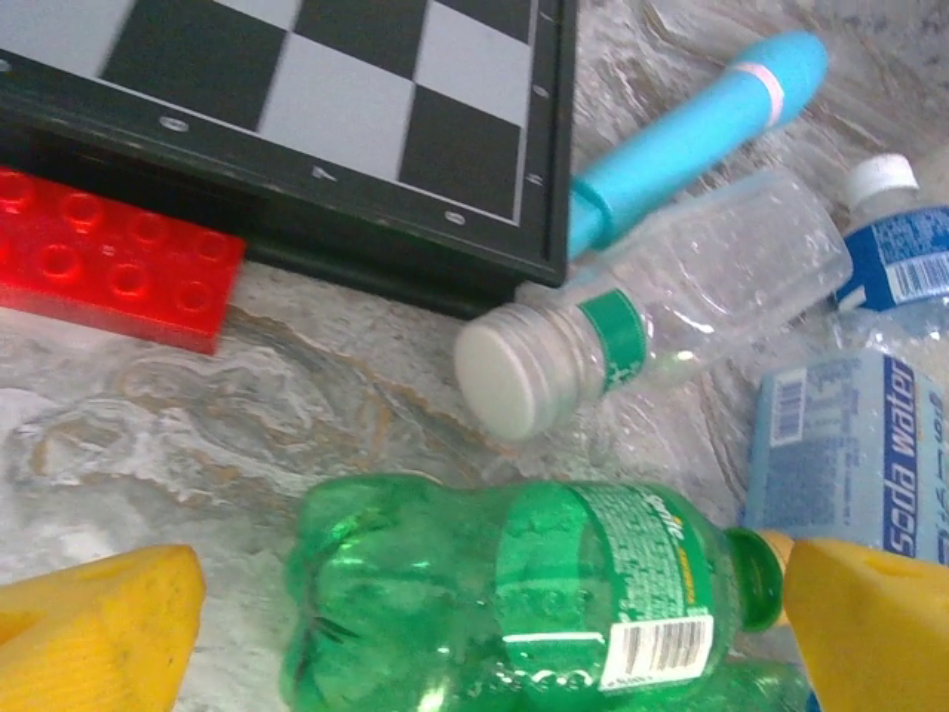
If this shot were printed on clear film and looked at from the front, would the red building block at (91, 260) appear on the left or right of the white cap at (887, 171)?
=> Left
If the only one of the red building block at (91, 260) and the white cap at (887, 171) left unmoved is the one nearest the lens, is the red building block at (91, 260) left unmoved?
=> Yes
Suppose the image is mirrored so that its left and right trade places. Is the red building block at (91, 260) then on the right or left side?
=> Right
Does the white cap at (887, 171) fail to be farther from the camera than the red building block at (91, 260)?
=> No
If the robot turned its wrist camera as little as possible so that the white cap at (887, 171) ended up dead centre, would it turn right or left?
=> Right
